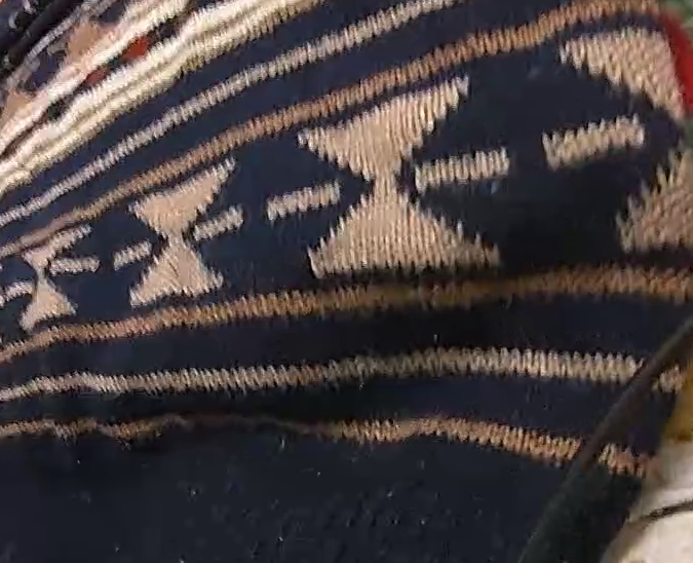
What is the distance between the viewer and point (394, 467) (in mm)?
150

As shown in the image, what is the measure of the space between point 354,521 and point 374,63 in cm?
11.7

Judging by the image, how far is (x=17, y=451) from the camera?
245 mm

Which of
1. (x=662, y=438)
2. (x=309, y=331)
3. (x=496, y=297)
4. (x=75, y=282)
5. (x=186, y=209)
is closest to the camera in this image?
(x=662, y=438)

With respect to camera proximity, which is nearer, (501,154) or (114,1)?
(501,154)

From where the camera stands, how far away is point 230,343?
0.17 metres

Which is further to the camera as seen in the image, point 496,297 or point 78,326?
point 78,326

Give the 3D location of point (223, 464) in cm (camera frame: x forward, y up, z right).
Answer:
(18.4, -5.5, -3.8)

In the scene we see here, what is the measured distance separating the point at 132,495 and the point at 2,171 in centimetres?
19.4

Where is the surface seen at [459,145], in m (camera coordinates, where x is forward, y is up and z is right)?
(0.138, 0.031, 0.024)

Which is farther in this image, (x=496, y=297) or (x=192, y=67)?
(x=192, y=67)

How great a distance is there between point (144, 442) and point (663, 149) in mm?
181

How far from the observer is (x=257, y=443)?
0.591 feet

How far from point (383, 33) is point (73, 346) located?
15.1 cm

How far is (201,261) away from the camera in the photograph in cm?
18.2

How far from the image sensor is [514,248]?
0.434 feet

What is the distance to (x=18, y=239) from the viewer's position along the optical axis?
0.857 ft

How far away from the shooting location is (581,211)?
0.406 feet

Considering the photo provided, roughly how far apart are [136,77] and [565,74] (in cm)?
16.2

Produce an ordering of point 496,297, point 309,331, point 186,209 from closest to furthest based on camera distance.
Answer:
point 496,297, point 309,331, point 186,209

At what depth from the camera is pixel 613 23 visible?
12.0 centimetres

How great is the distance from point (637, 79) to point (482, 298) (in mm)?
60

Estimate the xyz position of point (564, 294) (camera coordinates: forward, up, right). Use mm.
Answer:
(129, -1, 46)
